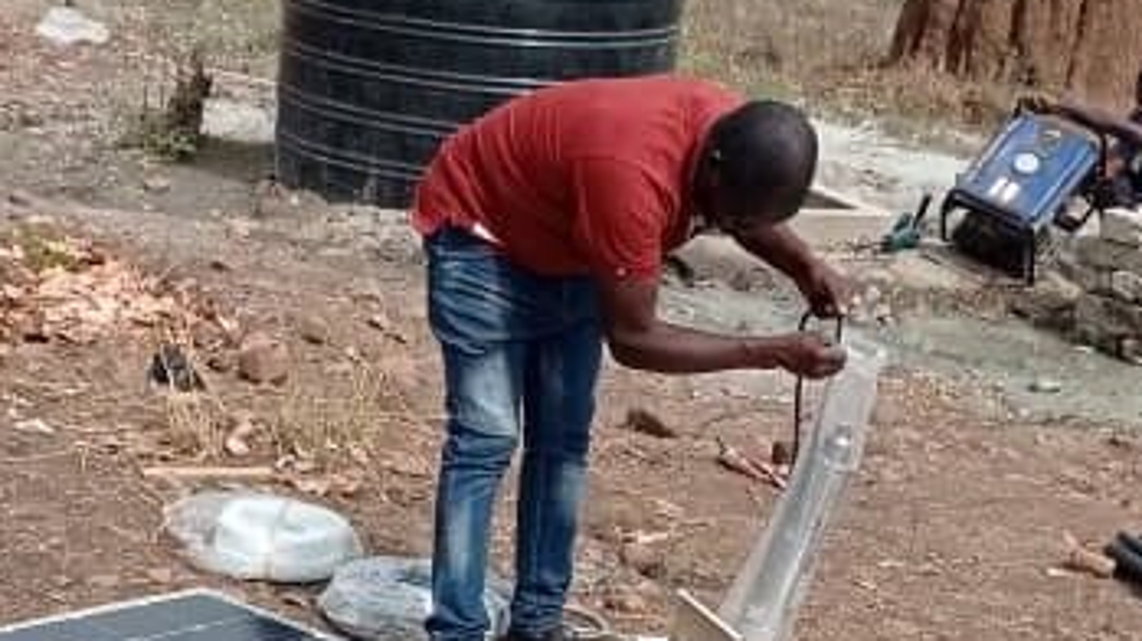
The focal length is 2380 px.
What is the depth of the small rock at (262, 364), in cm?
712.5
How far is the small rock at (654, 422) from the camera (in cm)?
751.0
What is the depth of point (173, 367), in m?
7.016
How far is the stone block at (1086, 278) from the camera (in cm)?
988.3
